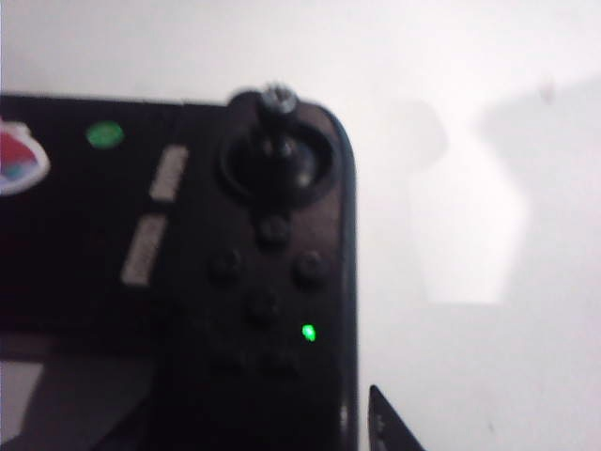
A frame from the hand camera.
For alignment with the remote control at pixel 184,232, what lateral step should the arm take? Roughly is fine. Around 0.02 meters left.
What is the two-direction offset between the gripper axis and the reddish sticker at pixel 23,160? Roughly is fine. Shift 0.07 meters left and 0.03 meters up.
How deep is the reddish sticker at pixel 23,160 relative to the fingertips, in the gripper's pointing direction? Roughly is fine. 0.05 meters forward.
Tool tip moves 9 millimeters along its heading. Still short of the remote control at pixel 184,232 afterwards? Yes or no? Yes
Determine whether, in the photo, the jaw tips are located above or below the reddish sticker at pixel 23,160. In the photo, the jaw tips are below the reddish sticker at pixel 23,160.
